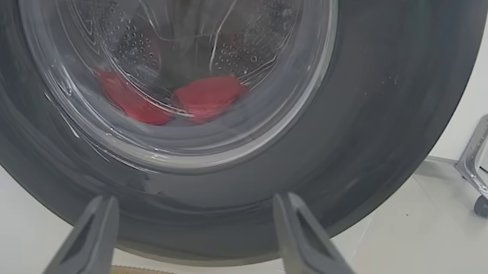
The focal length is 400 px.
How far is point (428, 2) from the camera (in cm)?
31.3
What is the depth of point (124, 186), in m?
0.419
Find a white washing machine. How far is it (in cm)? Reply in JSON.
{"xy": [186, 24], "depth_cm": 42.9}
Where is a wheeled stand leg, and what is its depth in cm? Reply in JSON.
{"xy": [487, 201], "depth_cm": 95.6}
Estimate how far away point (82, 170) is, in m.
0.421
